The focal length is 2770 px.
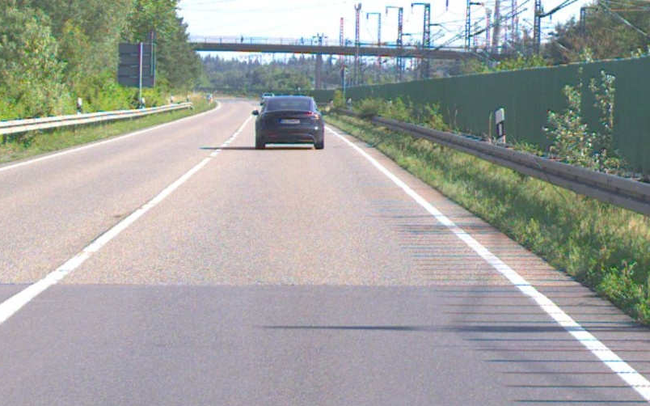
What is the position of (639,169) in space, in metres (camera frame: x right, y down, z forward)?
(3.44, -0.36, 30.29)

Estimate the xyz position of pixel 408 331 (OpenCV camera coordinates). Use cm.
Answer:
(53, 80, 1742)

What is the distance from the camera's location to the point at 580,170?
34120 mm

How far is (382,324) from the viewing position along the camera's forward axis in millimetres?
17786

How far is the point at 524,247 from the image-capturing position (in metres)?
26.3

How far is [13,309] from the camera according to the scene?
18762mm

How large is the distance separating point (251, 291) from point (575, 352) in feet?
15.9

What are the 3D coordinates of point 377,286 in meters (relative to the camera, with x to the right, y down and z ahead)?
(0.39, 0.63, 21.03)

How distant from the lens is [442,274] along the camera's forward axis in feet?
74.3

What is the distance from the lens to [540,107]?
43.5 meters

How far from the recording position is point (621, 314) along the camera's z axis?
1883 centimetres

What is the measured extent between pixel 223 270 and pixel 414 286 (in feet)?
8.32

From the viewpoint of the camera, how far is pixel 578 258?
2446 centimetres

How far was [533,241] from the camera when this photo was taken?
27.3 meters
